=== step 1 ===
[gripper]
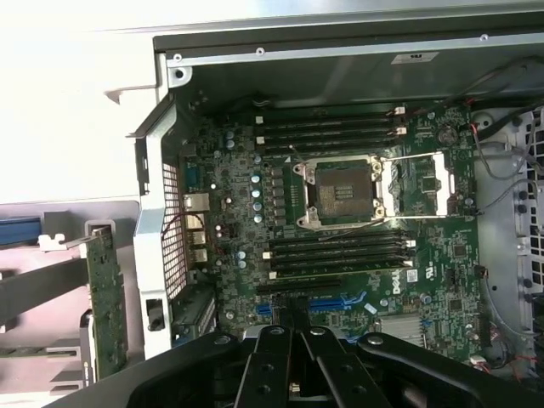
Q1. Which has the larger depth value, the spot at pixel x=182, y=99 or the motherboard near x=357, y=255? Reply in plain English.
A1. I'd go with the motherboard near x=357, y=255.

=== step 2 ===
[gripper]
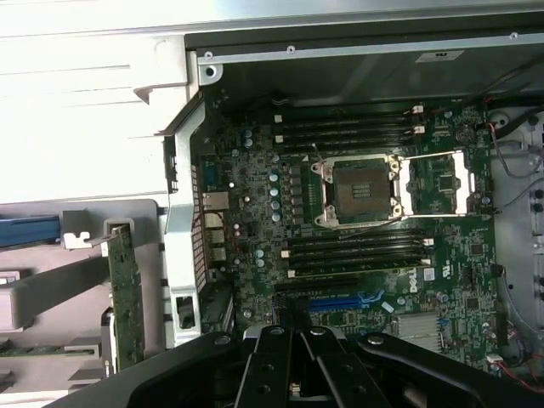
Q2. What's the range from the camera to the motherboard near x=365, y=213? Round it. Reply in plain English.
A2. Depth: 0.35 metres.

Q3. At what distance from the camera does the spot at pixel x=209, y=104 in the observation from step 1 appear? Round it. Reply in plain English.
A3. The depth is 0.31 metres.

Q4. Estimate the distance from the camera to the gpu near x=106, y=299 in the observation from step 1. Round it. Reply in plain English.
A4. Close to 0.31 metres.

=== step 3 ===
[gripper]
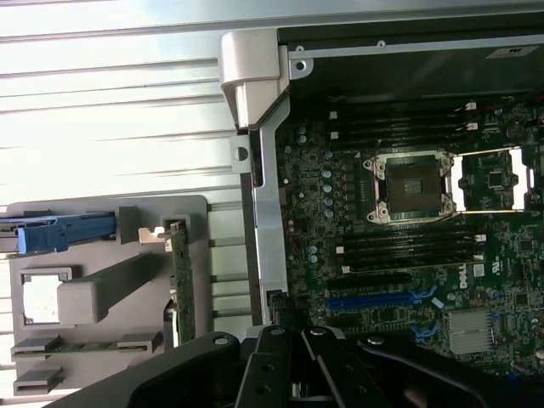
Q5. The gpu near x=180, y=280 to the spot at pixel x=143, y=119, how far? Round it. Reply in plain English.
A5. 0.19 metres or so.

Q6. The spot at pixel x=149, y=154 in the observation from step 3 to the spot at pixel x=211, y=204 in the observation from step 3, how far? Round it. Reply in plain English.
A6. Just about 0.09 metres.

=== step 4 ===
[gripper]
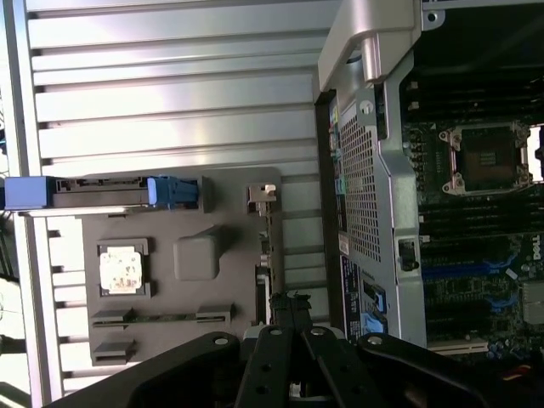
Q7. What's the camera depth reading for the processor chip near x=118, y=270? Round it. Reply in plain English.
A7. Its depth is about 0.35 metres.

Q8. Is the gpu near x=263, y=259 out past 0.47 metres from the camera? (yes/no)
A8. No.

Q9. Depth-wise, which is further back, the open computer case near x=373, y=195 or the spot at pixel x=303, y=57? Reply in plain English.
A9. I'd go with the spot at pixel x=303, y=57.

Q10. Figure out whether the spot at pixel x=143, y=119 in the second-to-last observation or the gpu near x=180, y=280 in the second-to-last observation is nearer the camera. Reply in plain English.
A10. The gpu near x=180, y=280 in the second-to-last observation sits closer.

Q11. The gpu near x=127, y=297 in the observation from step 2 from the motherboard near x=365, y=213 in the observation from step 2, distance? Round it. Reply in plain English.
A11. roughly 0.25 metres

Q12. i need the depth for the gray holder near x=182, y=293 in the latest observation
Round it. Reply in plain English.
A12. Approximately 0.37 metres.

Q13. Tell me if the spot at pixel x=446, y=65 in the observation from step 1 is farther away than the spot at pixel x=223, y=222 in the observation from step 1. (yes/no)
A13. No.

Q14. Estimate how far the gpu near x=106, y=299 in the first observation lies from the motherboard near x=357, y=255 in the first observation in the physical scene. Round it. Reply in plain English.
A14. About 0.25 metres apart.

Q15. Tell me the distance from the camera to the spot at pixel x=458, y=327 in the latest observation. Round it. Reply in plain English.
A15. 0.36 metres, roughly.

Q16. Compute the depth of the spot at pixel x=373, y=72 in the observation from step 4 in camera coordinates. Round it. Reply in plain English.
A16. That's 0.21 metres.

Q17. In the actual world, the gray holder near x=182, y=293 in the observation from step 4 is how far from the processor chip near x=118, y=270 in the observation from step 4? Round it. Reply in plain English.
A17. Estimated: 0.07 metres.

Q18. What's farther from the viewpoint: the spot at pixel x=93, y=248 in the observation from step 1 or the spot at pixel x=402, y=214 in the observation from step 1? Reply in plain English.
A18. The farther one is the spot at pixel x=402, y=214 in the observation from step 1.

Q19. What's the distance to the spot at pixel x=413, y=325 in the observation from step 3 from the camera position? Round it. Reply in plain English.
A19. The depth is 0.36 metres.

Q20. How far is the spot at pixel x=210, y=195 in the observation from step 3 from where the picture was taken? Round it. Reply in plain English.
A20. Depth: 0.37 metres.

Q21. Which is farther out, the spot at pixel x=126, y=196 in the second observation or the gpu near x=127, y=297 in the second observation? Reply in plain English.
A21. The spot at pixel x=126, y=196 in the second observation, by depth.

